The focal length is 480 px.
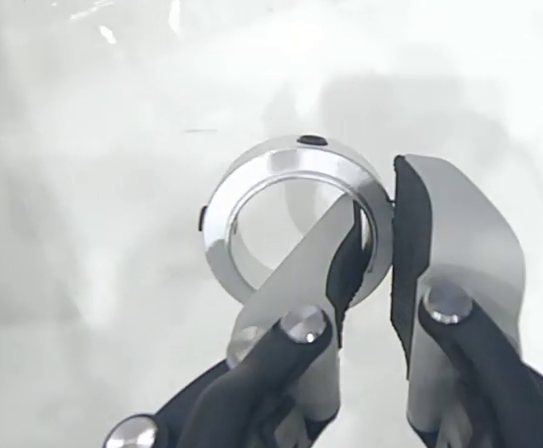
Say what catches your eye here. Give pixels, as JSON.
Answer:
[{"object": "metal ring", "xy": [300, 155]}]

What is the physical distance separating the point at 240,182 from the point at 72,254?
115 mm

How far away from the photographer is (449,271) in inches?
3.49

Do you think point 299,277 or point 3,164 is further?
point 3,164

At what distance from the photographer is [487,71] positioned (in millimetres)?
157

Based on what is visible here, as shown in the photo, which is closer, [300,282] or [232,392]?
[232,392]

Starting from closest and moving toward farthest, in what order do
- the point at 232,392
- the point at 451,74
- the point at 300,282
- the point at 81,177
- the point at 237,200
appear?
the point at 232,392 < the point at 300,282 < the point at 237,200 < the point at 451,74 < the point at 81,177

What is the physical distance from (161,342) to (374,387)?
93 mm

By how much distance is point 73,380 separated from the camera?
0.234 metres

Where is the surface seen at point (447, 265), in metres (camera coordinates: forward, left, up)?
(0.089, -0.034, -0.008)

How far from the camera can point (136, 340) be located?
221 millimetres

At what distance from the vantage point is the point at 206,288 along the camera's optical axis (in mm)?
207

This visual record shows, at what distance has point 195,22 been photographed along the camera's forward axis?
0.580ft

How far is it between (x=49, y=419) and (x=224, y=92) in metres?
0.171

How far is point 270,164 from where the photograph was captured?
0.125 meters

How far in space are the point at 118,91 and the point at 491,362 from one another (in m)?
0.167

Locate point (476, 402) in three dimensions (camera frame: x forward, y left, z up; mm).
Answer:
(71, -31, -29)

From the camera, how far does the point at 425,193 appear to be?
10.3 cm
